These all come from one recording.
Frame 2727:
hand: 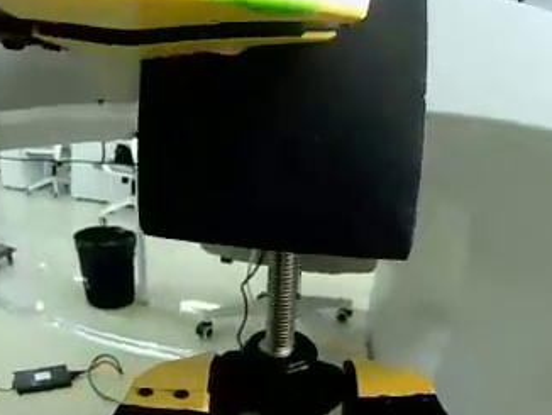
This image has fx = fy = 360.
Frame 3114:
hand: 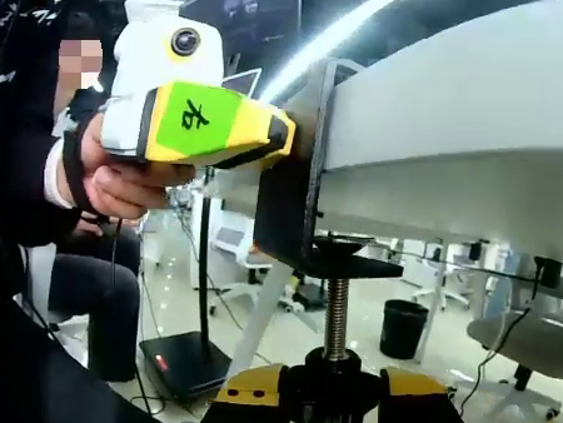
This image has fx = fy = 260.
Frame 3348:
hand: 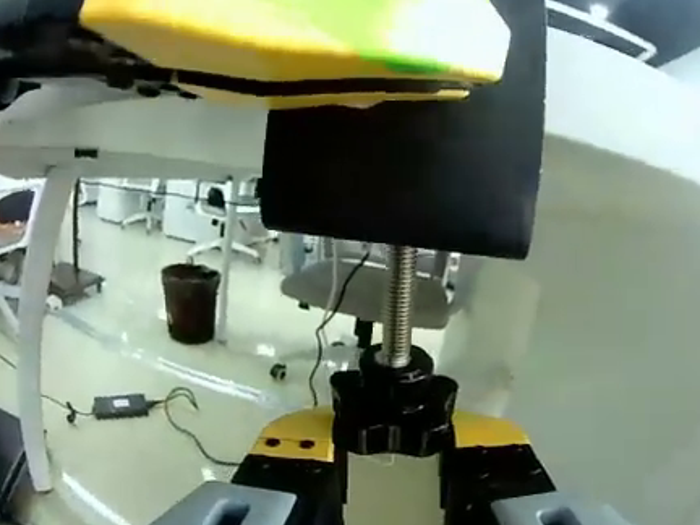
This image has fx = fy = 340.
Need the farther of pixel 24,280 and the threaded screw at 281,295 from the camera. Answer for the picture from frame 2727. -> Pixel 24,280 is further away.
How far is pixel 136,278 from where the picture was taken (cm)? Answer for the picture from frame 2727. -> Pixel 136,278 sits about 143 centimeters away.
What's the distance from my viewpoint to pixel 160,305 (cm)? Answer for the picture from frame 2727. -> That's 140 centimeters.
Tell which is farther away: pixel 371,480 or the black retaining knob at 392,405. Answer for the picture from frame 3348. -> I'd go with pixel 371,480.
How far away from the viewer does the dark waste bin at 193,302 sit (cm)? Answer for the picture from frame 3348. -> Depth: 130 centimeters.
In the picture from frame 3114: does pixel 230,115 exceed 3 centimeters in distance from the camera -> Yes
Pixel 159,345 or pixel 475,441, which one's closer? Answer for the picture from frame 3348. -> Pixel 475,441 is the nearer one.
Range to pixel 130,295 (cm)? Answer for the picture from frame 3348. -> Roughly 162 centimeters.
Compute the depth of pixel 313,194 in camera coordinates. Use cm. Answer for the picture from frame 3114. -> About 6 centimeters from the camera.
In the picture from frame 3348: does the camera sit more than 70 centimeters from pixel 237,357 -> Yes
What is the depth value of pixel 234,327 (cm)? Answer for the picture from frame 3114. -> Estimated at 145 centimeters.
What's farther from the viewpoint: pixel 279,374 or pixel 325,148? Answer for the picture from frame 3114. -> Pixel 279,374 is farther.
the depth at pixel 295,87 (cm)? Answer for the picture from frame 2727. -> Around 5 centimeters.
